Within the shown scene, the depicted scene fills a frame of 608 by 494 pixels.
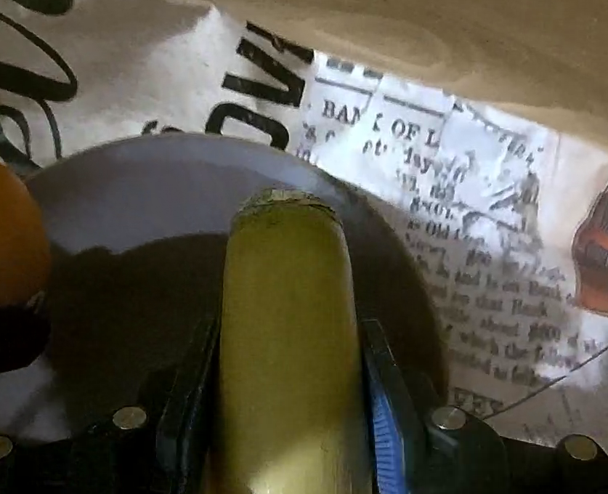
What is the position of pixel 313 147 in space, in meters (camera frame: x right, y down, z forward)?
(0.005, -0.050, 0.222)

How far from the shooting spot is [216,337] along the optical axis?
0.349ft

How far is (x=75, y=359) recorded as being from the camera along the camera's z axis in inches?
5.69

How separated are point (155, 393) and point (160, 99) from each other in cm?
16.0

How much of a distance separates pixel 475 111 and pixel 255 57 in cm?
11.1

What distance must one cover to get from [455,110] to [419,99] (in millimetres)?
19

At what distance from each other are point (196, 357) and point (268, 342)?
1.7 centimetres

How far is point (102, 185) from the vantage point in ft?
0.59

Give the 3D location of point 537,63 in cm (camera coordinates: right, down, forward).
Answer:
(11.0, -8.4, 17.6)

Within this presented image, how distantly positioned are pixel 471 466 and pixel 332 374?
1.42 inches

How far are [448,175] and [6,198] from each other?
0.19 m

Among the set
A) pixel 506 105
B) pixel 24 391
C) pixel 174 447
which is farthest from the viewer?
pixel 506 105

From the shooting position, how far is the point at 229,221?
0.18 m

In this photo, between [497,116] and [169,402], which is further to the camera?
[497,116]

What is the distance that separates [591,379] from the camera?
160 mm

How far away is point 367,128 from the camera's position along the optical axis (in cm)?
22.3

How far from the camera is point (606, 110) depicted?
176 mm

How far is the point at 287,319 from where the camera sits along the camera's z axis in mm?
98

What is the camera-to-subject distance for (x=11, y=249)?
0.10m

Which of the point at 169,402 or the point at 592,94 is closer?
the point at 169,402

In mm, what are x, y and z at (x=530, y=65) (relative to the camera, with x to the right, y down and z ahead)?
(107, -83, 179)

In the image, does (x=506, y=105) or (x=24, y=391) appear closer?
(x=24, y=391)

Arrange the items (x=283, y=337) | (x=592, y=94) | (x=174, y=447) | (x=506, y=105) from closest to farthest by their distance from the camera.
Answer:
(x=174, y=447)
(x=283, y=337)
(x=592, y=94)
(x=506, y=105)
